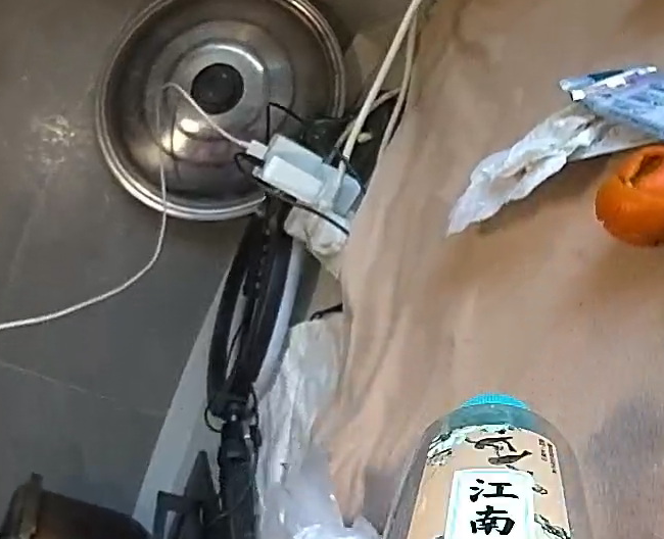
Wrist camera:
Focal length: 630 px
depth reading for the steel lid at column 223, row 100: 711 millimeters
orange peel visible: Yes
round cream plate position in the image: No round cream plate visible
